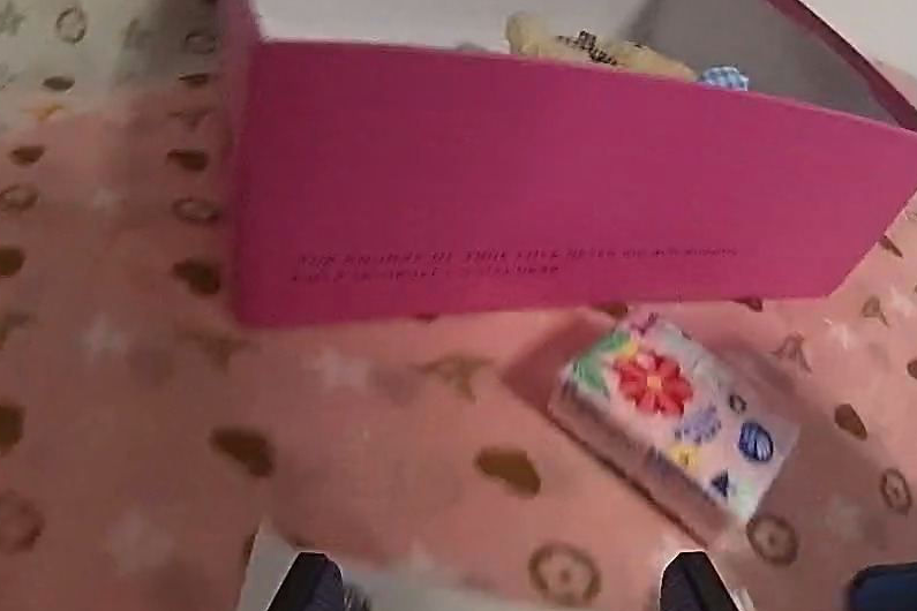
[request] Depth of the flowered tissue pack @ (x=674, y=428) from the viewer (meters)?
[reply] I'd say 0.212 m.
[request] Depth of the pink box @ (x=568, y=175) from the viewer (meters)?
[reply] I'd say 0.216 m.
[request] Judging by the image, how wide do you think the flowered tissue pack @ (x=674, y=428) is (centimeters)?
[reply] Best guess: 7.3 cm.
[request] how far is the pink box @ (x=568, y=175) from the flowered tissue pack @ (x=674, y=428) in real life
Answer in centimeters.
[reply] Somewhere around 8.5 cm.
